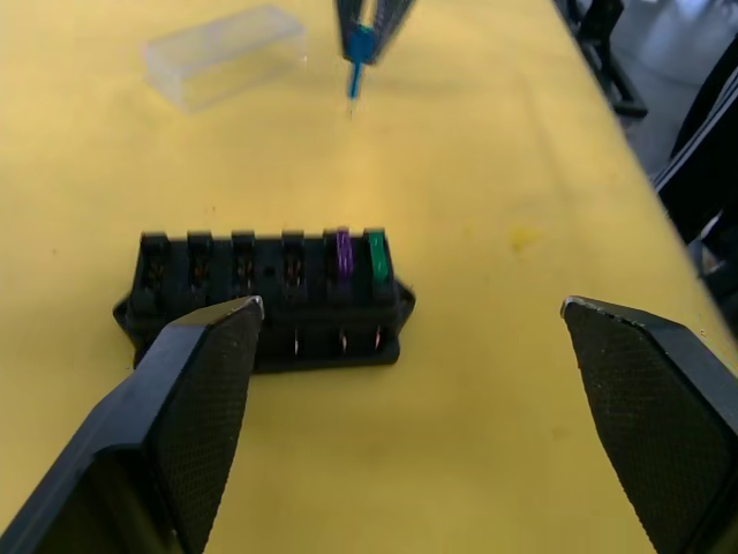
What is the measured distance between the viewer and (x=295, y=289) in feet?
0.499

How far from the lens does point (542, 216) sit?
0.747 ft

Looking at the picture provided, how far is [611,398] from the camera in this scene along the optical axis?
8.4 cm

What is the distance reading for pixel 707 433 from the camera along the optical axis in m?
0.060

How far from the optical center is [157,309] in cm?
14.4

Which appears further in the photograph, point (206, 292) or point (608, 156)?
point (608, 156)

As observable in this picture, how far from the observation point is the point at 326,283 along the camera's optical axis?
6.07 inches

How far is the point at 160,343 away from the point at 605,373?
79 mm

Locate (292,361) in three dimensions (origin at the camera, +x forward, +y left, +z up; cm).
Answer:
(15.8, 2.7, -3.0)

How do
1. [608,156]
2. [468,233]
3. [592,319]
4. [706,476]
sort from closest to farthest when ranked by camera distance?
[706,476], [592,319], [468,233], [608,156]

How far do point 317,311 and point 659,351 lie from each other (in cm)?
10.1

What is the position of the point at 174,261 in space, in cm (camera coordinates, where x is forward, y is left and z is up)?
(15.7, 6.7, 0.5)

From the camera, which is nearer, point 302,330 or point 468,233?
point 302,330

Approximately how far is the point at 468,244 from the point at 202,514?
0.544 ft

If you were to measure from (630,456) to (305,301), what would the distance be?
101 millimetres

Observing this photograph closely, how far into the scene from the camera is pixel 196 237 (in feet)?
0.525

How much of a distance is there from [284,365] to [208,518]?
88 millimetres

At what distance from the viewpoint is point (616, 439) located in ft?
0.268

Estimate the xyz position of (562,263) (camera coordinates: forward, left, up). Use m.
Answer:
(0.209, -0.089, 0.006)

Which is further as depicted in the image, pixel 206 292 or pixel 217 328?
pixel 206 292

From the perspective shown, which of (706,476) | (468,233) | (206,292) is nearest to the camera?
(706,476)

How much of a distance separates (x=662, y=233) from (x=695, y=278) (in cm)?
2.9

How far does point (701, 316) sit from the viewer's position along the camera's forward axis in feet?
0.653
